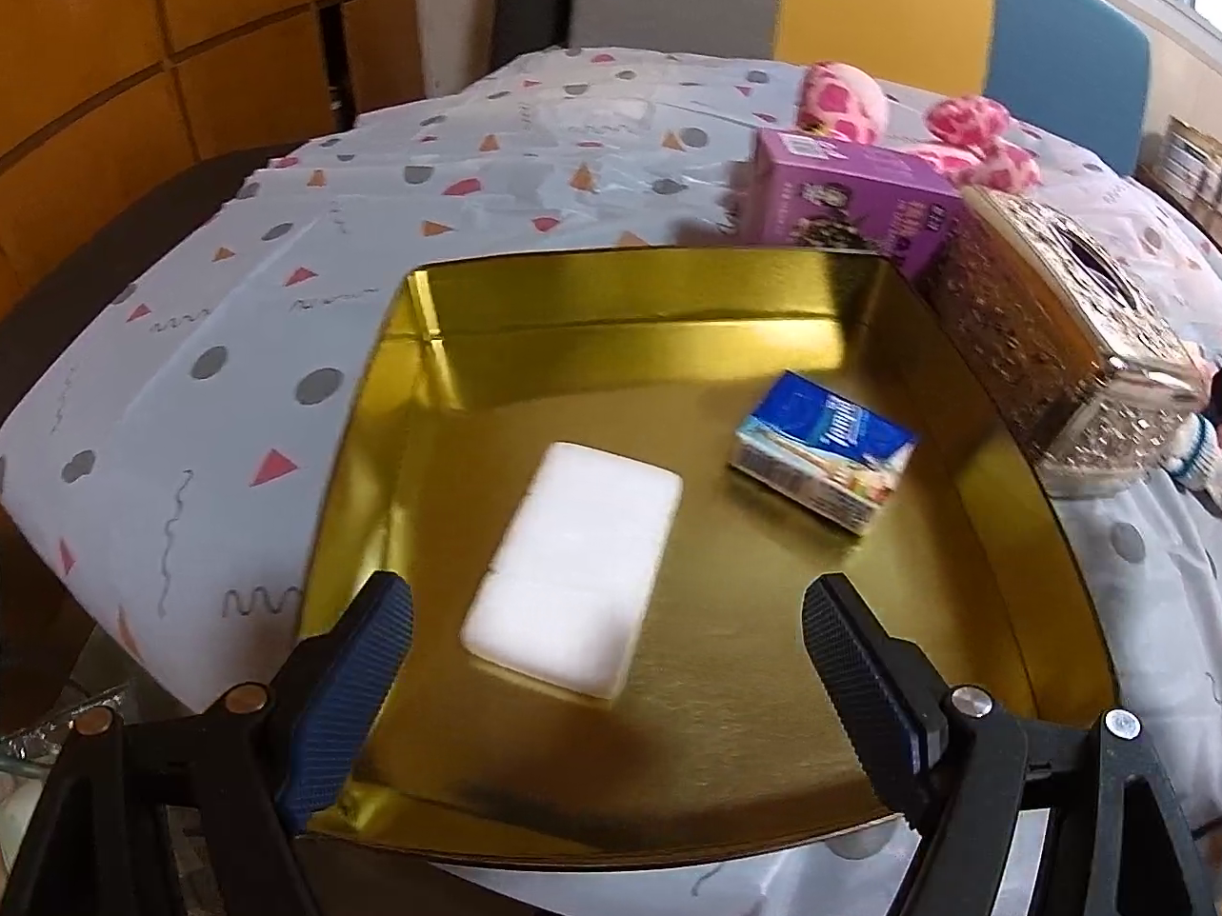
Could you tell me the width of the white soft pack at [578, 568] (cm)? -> 5.8 cm
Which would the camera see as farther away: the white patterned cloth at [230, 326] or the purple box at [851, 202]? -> The white patterned cloth
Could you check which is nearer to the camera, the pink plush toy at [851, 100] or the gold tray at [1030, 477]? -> The gold tray
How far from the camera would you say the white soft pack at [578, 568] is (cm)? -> 20.5 cm
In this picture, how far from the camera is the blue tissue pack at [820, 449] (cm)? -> 23.9 cm
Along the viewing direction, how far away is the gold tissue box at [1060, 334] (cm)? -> 21.1 cm
